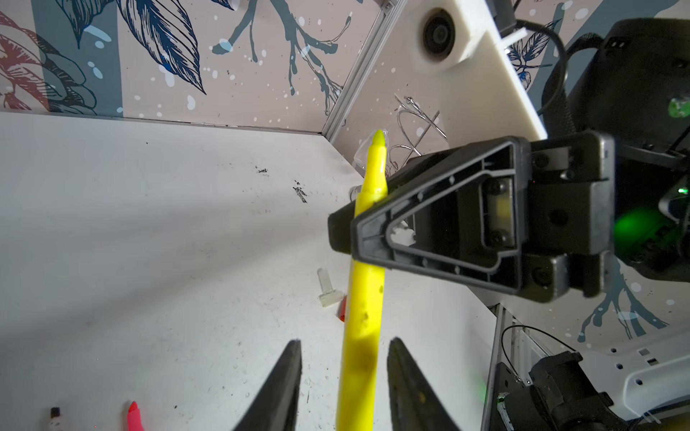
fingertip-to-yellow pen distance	0.022 meters.
